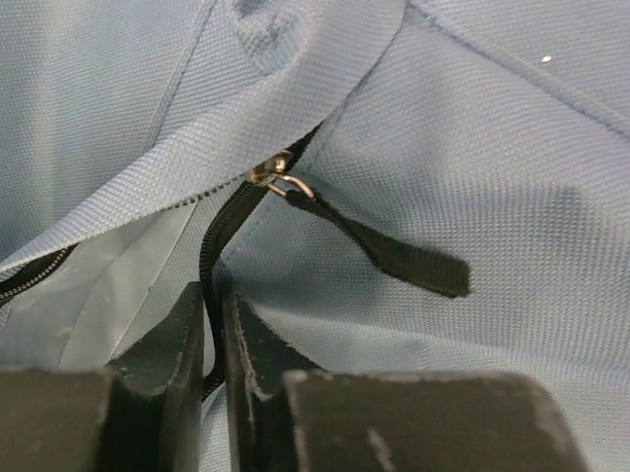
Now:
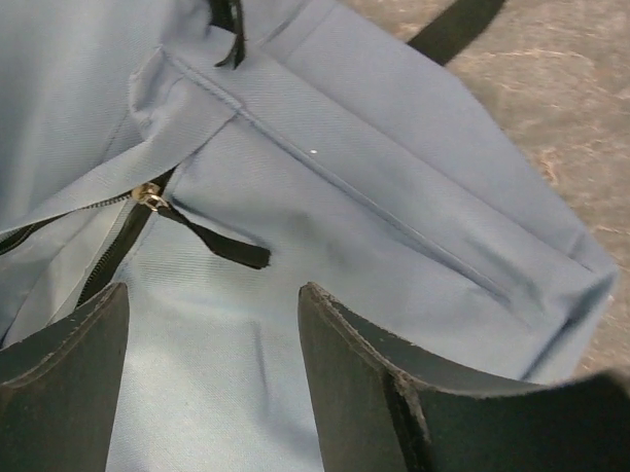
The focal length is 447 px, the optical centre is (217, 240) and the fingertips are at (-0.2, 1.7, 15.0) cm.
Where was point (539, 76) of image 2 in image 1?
out of view
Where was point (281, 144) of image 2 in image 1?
[486, 52]
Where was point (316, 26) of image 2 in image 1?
out of view
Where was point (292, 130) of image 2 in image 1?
[502, 20]
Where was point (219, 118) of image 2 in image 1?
[392, 14]
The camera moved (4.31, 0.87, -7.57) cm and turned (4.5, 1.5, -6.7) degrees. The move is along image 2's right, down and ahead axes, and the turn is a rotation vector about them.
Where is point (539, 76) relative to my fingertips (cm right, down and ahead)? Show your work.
In image 1: out of view, so can't triangulate
Depth by eye ≈ 26.7 cm
Right of the camera ≈ 19.5 cm
Down from the camera ≈ -9.9 cm
From the fingertips = (right, down, depth) - fingertips = (19.5, -9.9, 26.7) - (-0.2, 1.7, 15.0) = (19.7, -11.6, 11.7) cm
Would closing now pinch that exact spot? no
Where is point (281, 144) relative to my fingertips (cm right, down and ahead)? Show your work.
In image 1: (486, 52)
Lens distortion: small
With the camera's turn undone = (486, 52) rotated by (-4.5, -1.5, 6.7) degrees = (481, 125)
Shift in x = 481 - 281 = 200 px
Pixels from centre = 481 - 217 = 264 px
Depth = (focal length × move right - pixels from centre × move ahead) / shift = (447 × 4.31 - 264 × (-7.57)) / 200 = (1926.57 - (-1998.48)) / 200 = 3925.05 / 200 = 19.6 cm
Right of the camera = (x - centre x) × depth / focal length = (281 - 217) × 19.6 / 447 = 2.8 cm
Down from the camera = (y - centre y) × depth / focal length = (144 - 240) × 19.6 / 447 = -4.2 cm
From the fingertips = (right, down, depth) - fingertips = (2.8, -4.2, 19.6) - (-0.2, 1.7, 15.0) = (3.0, -5.9, 4.6) cm
Would closing now pinch that exact spot? no
